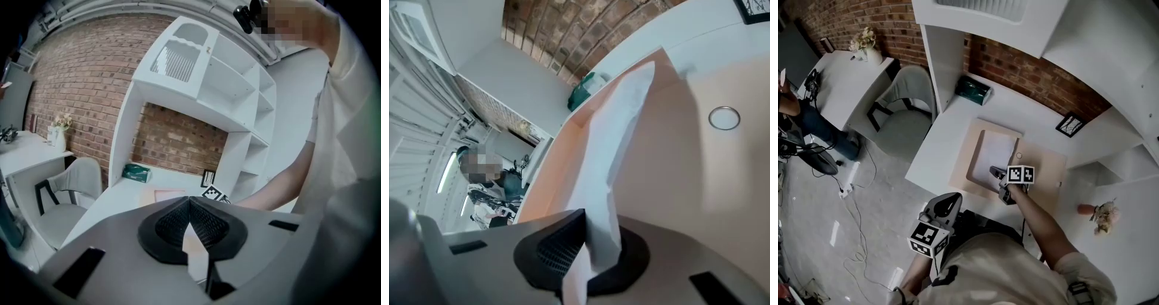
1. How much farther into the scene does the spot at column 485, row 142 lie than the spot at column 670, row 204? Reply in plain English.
The spot at column 485, row 142 sits 232 centimetres further back.
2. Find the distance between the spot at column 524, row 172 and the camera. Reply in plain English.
Around 131 centimetres.
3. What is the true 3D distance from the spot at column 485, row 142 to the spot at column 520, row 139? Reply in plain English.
Roughly 112 centimetres in a straight line.
